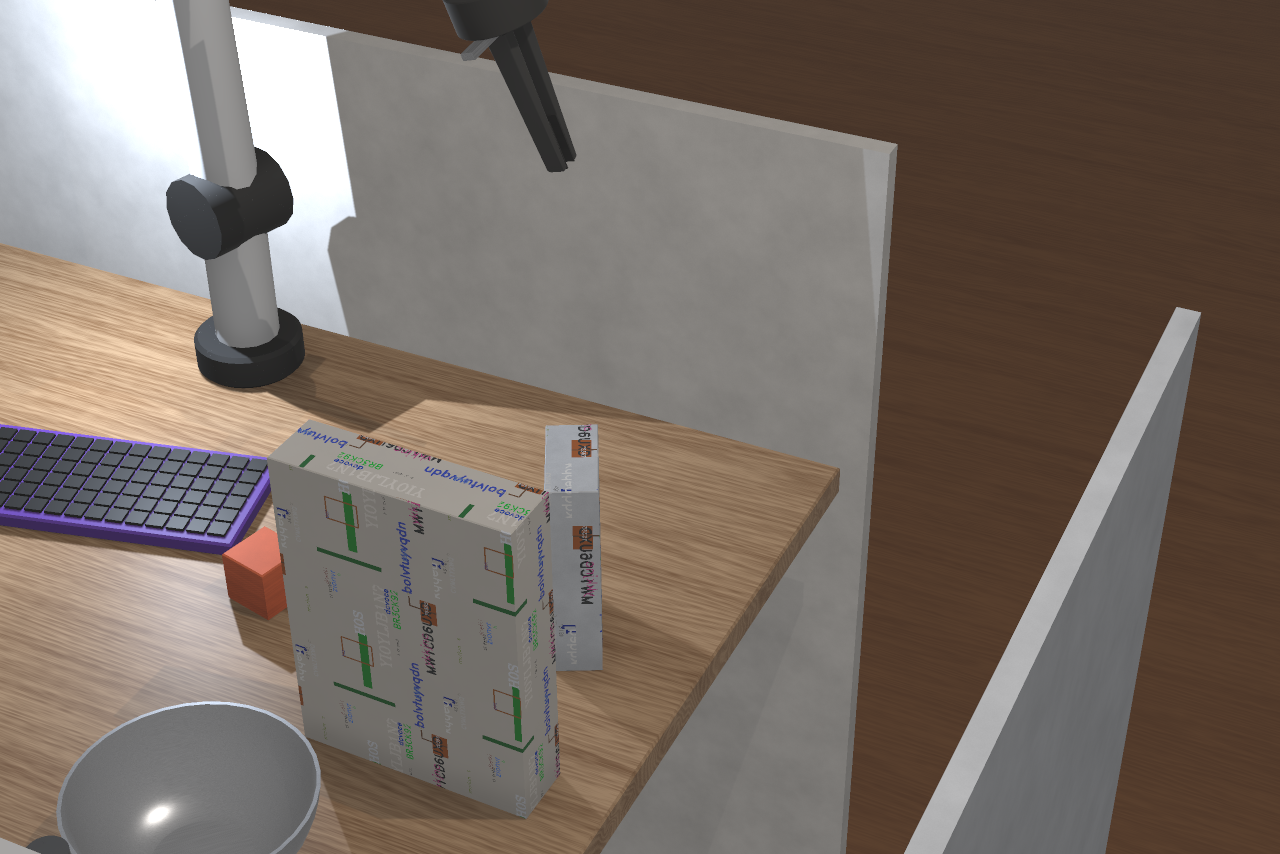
- Please give distance of the box seen at (575,544) from the cube seen at (256,574). Tell me briefly.
- It's about 0.9 feet.
- Of the box seen at (575,544) and the keyboard seen at (129,489), is the latter farther from the camera? Reply YES or NO.
- YES.
- distance camera the cube seen at (256,574)
Tell me briefly.
- The camera is 5.5 feet from the cube seen at (256,574).
- Which one is closer to the lens, the spot at pixel (1061,244) or the spot at pixel (244,217), in this image? Tell me briefly.
- It's the spot at pixel (244,217).
